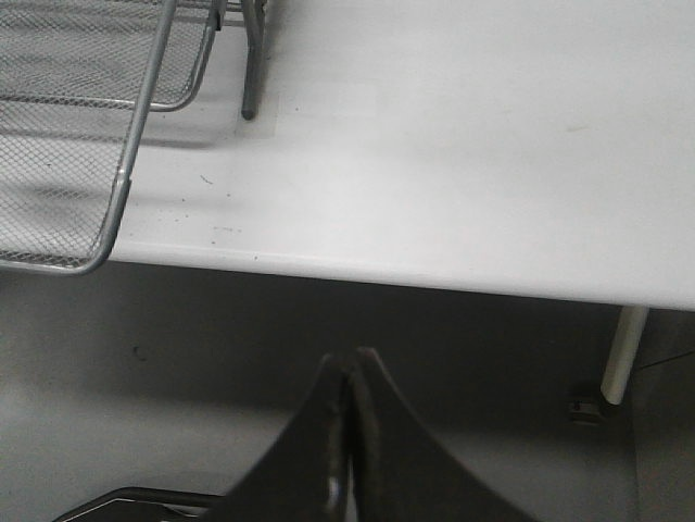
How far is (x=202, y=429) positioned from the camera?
3.355 ft

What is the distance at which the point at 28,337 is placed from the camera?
43.64 inches

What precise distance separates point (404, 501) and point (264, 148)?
0.36 metres

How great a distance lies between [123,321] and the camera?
1.10 meters

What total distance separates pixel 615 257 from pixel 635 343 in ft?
1.71

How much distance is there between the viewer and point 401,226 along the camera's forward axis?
371 mm

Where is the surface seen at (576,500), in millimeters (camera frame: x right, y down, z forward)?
(398, 432, 926)

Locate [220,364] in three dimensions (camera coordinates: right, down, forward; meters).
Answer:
(-0.244, 0.230, 1.060)

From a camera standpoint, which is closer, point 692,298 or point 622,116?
point 692,298

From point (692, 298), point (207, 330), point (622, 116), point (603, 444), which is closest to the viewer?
point (692, 298)

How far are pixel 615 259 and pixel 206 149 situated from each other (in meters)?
0.29

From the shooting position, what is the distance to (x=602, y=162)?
382 millimetres

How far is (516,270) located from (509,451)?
0.72 metres

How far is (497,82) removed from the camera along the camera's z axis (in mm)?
410

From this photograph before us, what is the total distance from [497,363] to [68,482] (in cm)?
83.3

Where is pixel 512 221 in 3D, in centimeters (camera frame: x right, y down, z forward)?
(11.6, -1.9, 36.9)

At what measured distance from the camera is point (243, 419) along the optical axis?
3.361 feet

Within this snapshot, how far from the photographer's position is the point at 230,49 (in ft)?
1.40

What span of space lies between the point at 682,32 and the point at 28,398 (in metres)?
1.19

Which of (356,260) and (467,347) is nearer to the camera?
(356,260)

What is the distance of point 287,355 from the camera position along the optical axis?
1.06 meters

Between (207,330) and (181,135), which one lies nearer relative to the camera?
(181,135)

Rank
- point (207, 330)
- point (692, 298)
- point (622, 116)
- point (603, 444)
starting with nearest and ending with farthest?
point (692, 298)
point (622, 116)
point (603, 444)
point (207, 330)
